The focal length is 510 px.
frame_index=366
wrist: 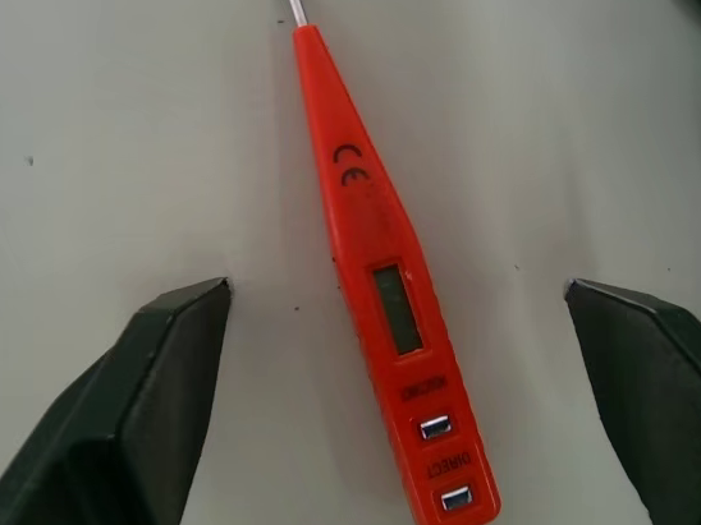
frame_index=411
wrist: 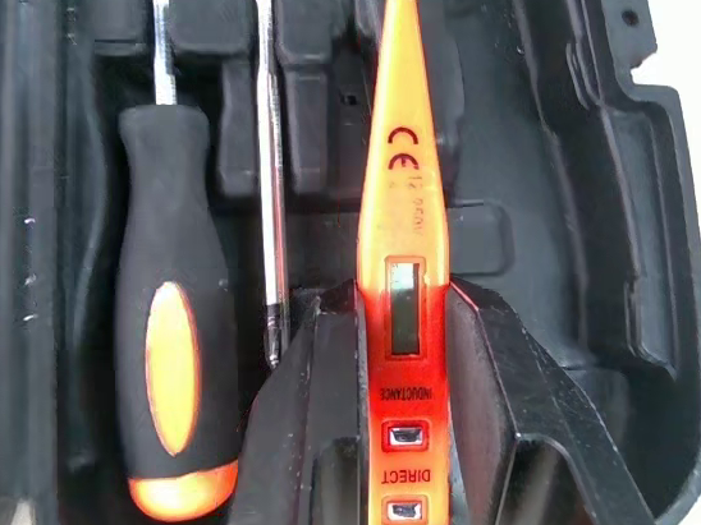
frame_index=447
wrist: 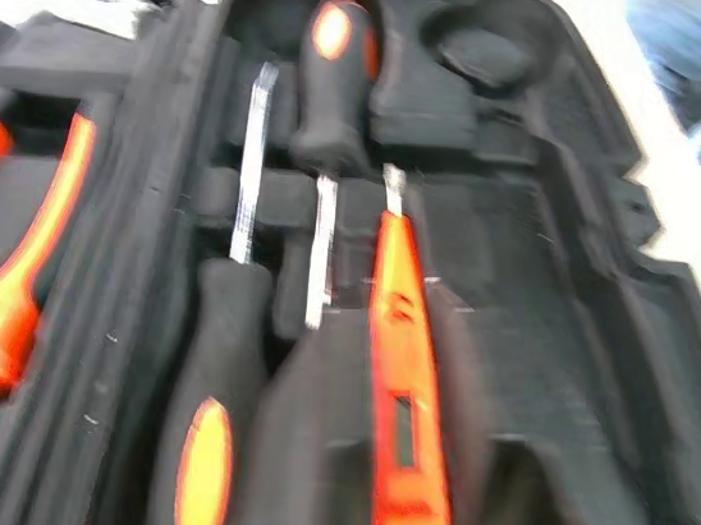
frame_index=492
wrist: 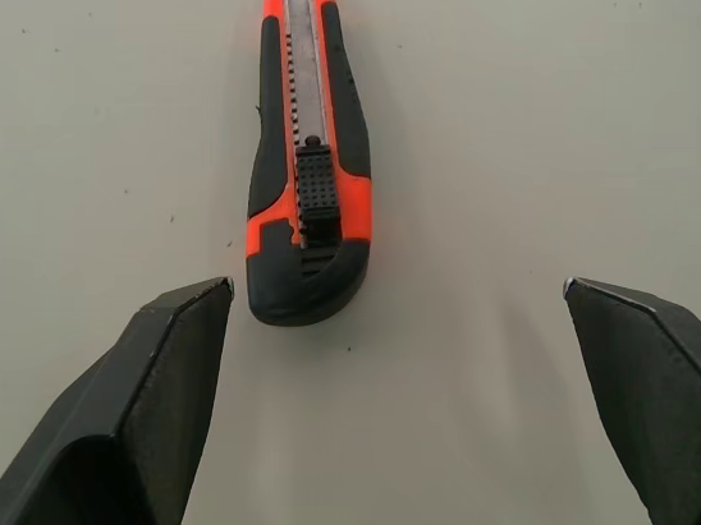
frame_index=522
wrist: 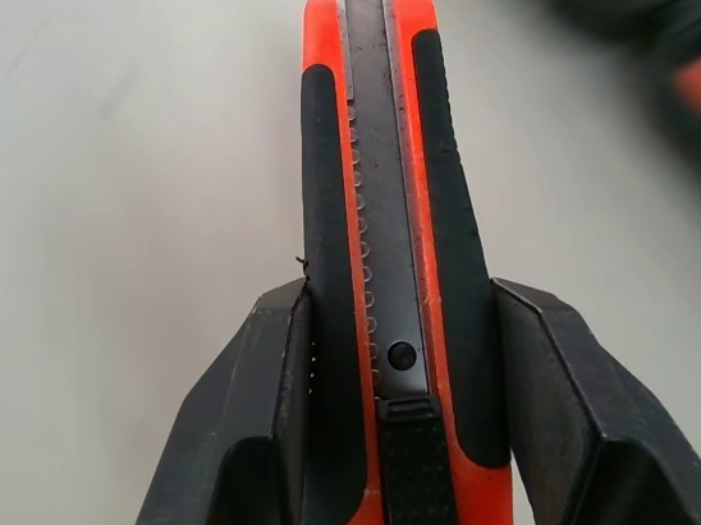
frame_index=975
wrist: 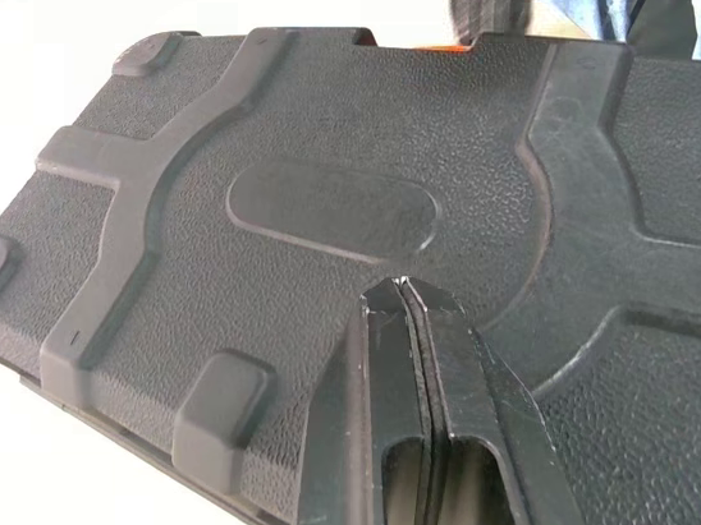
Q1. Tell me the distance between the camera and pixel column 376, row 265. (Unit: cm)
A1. 11.8 centimeters.

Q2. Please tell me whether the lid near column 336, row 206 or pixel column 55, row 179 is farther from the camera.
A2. Pixel column 55, row 179.

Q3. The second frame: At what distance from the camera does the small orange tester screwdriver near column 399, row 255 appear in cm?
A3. 8.9 centimeters.

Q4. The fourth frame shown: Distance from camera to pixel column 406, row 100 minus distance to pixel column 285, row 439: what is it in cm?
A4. 5.5 centimeters.

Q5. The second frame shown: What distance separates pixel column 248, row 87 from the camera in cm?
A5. 11.1 centimeters.

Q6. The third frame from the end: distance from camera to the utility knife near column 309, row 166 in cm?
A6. 14.9 centimeters.

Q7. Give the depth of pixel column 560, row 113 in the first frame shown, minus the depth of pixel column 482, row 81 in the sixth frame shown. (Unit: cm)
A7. -2.4 centimeters.

